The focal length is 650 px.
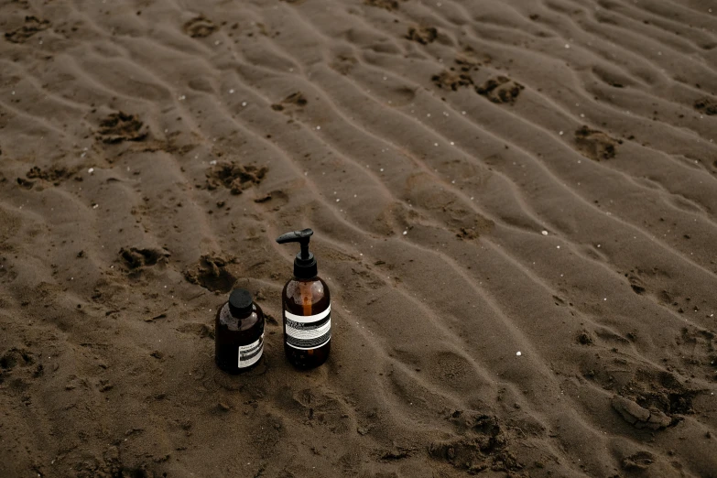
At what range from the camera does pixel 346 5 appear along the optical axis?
15.7 ft

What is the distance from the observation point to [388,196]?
11.3 ft

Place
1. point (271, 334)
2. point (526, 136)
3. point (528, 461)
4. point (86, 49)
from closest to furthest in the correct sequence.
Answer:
point (528, 461), point (271, 334), point (526, 136), point (86, 49)

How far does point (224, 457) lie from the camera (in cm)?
241

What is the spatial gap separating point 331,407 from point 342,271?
2.42ft

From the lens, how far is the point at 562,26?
14.8ft

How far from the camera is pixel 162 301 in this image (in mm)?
2992

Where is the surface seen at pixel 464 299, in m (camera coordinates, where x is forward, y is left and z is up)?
(2.93, -0.48, -0.27)

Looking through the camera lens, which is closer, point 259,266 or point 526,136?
point 259,266

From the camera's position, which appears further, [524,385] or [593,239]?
[593,239]

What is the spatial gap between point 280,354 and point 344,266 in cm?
57

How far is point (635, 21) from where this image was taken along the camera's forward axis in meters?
4.50

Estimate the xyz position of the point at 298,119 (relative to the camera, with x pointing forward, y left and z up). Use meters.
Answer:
(3.92, 0.36, 0.72)

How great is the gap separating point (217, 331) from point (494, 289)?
4.11ft

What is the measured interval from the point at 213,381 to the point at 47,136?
7.06 ft

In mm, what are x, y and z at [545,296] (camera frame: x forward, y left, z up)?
(2926, -838, -257)

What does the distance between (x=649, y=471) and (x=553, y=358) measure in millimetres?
553

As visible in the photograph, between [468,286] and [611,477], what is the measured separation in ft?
3.28

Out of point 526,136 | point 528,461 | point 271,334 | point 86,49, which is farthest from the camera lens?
point 86,49

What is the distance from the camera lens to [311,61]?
4316 mm

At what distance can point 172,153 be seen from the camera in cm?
377

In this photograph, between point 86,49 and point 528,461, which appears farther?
point 86,49

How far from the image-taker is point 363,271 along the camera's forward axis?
3.08 meters
